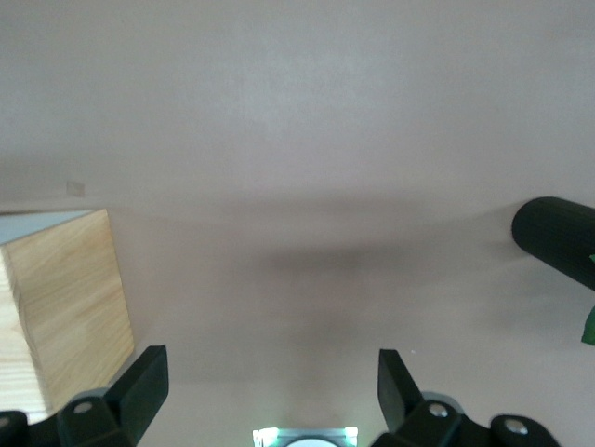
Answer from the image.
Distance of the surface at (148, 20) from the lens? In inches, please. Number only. 19.4
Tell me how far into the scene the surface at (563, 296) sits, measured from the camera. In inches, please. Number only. 22.8
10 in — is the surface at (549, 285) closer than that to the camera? nope
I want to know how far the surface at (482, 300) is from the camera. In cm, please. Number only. 58.6
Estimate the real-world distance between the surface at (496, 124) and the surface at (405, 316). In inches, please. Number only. 12.8
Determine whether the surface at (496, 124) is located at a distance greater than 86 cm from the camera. nope
